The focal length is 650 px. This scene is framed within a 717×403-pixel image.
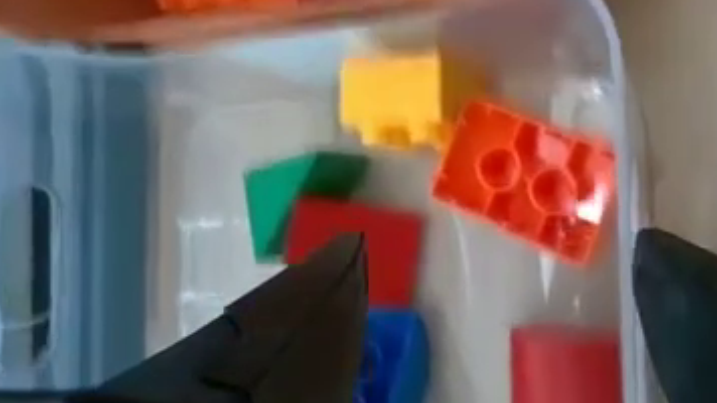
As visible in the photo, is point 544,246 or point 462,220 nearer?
point 544,246

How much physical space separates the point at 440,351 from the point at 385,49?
0.097 meters

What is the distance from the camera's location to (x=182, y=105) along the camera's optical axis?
26.9 centimetres

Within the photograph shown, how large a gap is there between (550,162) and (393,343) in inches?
2.91

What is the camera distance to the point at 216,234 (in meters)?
0.261

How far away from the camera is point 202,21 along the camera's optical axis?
0.618 ft

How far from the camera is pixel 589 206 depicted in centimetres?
15.8

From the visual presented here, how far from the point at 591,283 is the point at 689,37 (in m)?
0.075

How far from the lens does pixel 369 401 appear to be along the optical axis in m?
0.194

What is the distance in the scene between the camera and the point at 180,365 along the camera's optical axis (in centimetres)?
6.7

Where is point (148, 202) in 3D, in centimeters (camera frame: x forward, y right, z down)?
(27.8, -8.4, 0.0)

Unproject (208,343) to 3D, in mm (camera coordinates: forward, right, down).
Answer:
(71, -15, 14)

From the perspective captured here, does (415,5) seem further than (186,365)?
Yes

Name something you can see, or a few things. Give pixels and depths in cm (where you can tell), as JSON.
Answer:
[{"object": "orange block", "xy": [524, 180], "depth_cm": 16.7}, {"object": "clear tub", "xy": [607, 63]}]

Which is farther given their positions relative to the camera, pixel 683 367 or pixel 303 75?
pixel 303 75

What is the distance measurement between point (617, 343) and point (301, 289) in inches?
4.49

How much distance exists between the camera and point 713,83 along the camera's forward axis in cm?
16.7

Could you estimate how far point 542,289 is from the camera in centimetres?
19.3
